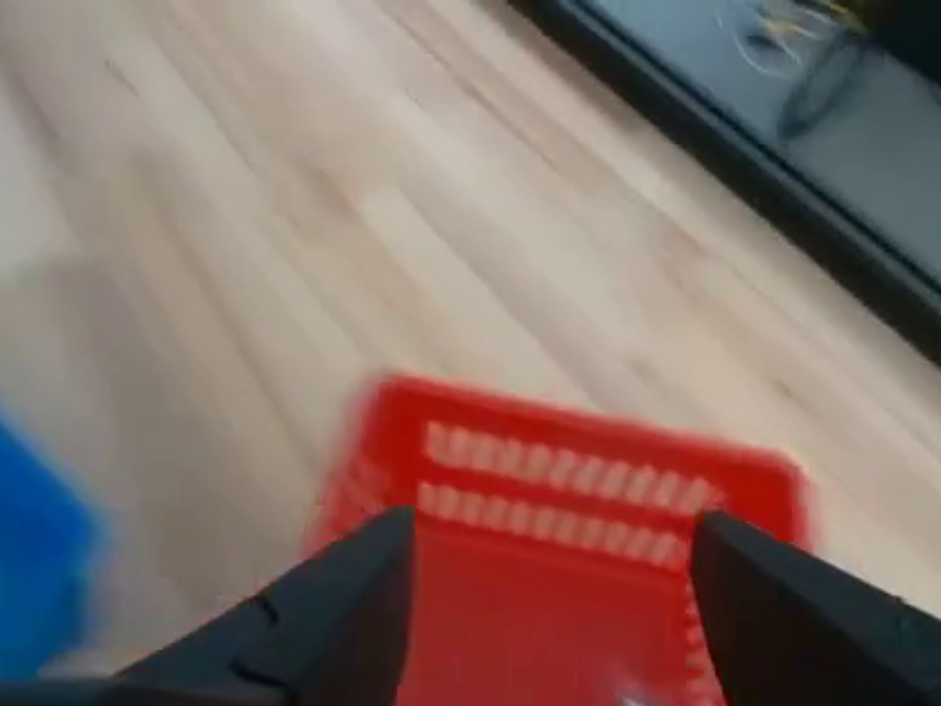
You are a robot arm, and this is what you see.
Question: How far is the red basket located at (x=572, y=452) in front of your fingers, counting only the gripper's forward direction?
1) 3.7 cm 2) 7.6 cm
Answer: 2) 7.6 cm

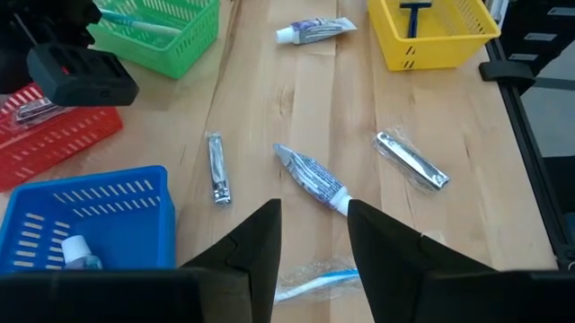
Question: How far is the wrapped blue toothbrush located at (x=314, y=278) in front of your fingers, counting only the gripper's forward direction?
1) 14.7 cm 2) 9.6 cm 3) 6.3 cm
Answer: 2) 9.6 cm

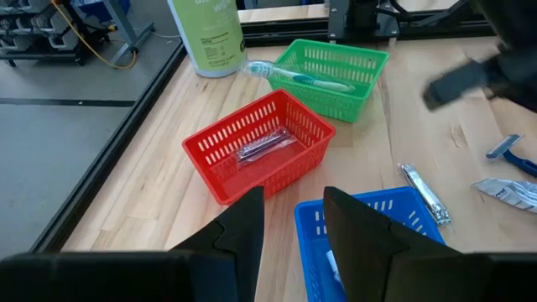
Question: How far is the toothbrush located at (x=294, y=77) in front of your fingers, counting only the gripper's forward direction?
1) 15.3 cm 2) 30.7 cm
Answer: 2) 30.7 cm

